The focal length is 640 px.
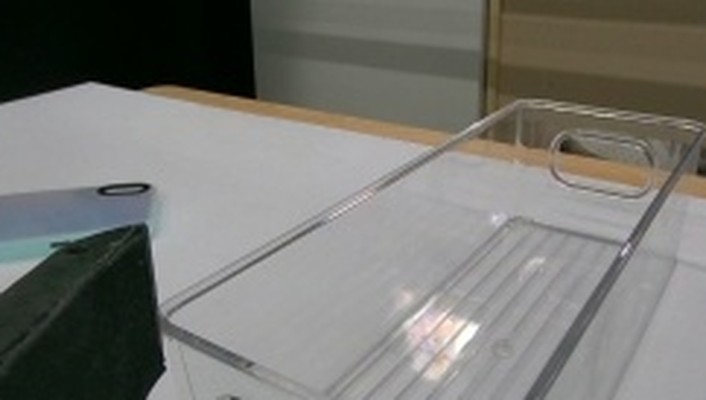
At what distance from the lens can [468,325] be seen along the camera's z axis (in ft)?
0.91

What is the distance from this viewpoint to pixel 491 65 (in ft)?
5.03

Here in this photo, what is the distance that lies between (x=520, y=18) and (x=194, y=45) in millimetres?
815

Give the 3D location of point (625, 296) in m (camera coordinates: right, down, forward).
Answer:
(0.086, 0.030, 0.194)

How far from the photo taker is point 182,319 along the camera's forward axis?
17.4 centimetres

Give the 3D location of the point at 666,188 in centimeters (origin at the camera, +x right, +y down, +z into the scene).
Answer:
(11.7, -0.4, 22.9)

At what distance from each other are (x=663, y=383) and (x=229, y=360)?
0.17m

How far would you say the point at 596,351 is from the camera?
0.17 metres

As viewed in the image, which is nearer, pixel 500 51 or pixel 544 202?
pixel 544 202

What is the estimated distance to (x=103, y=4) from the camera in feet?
5.07

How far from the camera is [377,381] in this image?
9.64 inches

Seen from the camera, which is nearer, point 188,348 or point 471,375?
point 188,348

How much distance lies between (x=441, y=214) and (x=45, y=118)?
0.47m

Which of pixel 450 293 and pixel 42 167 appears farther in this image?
pixel 42 167

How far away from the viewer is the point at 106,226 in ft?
1.20

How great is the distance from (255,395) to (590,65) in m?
1.42

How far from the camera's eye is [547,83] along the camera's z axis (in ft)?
4.86

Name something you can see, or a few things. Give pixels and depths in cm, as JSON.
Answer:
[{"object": "iridescent pastel case", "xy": [18, 223], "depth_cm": 37.5}]
